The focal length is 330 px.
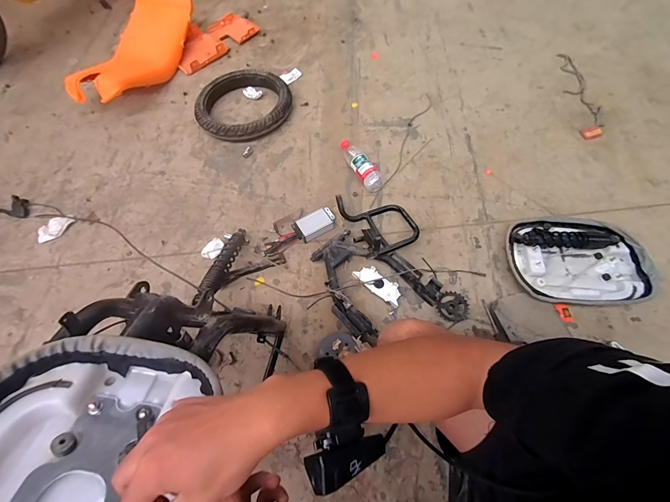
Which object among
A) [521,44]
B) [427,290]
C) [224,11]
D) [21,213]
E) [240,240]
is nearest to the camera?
[427,290]

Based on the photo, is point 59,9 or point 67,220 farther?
point 59,9

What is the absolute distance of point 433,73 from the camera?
4.399 ft

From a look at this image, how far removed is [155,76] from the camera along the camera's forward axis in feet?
4.335

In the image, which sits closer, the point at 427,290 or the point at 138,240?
the point at 427,290

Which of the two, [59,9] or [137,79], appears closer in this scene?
[137,79]

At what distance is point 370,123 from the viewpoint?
4.074 ft

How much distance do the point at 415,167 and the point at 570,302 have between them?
61.2cm

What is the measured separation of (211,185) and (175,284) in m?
0.362

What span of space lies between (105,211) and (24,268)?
0.943 ft

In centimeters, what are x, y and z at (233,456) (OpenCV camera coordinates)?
(-7.5, 15.1, 24.1)

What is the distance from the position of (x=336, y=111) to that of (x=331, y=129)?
0.093 metres

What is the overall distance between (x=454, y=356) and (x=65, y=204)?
1.331 metres

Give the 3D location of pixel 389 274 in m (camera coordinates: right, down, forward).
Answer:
(0.157, 0.066, 0.937)

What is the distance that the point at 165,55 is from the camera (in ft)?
4.452

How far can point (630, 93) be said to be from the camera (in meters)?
1.186

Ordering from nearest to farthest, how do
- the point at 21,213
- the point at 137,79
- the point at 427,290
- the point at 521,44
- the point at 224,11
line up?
1. the point at 427,290
2. the point at 21,213
3. the point at 137,79
4. the point at 521,44
5. the point at 224,11

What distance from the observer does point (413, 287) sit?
36.02 inches

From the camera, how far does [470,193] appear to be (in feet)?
3.523

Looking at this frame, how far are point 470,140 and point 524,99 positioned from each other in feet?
0.978

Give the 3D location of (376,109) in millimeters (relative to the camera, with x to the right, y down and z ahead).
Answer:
(163, -549, 1272)

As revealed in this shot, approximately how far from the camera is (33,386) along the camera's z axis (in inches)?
13.81

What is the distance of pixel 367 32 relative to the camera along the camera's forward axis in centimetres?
148.2
